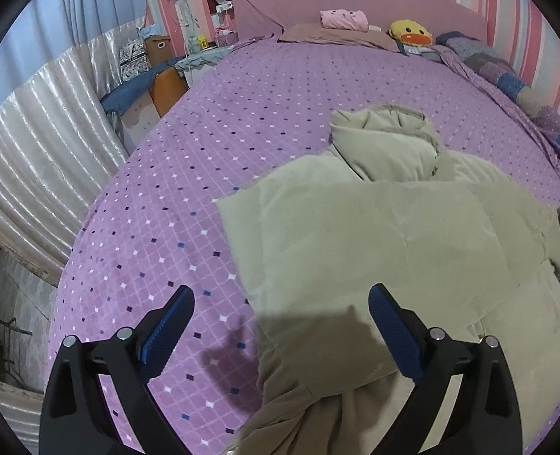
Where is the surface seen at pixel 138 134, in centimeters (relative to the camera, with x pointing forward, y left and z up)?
(113.8, 89.7, 59.5)

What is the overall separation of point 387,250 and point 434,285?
5.7 centimetres

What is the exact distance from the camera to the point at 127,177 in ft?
1.262

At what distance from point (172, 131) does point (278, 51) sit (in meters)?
0.685

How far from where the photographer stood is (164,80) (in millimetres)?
1119

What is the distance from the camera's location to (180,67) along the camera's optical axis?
3.748 feet

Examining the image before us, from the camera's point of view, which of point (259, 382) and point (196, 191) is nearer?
point (259, 382)

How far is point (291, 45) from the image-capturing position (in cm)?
84.6

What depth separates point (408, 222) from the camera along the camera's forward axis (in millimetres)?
188

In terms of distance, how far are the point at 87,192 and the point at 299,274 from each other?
47.22 inches

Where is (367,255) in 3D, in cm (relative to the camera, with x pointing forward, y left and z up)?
(17.9, -7.4, -2.3)

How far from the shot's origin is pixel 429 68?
0.686m

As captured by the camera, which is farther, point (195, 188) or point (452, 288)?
point (195, 188)

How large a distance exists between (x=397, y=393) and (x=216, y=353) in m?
0.174

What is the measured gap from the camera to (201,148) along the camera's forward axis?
1.319 ft

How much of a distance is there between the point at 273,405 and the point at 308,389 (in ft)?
0.099

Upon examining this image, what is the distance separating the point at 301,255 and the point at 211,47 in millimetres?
1744

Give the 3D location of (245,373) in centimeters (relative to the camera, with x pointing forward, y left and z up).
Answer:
(18.3, 3.2, -14.1)

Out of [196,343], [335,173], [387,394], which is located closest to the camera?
[387,394]

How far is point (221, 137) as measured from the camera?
414 mm

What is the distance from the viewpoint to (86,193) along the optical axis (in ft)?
2.676

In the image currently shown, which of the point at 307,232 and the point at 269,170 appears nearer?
the point at 307,232

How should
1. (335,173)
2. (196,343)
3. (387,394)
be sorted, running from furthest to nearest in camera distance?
(335,173), (196,343), (387,394)
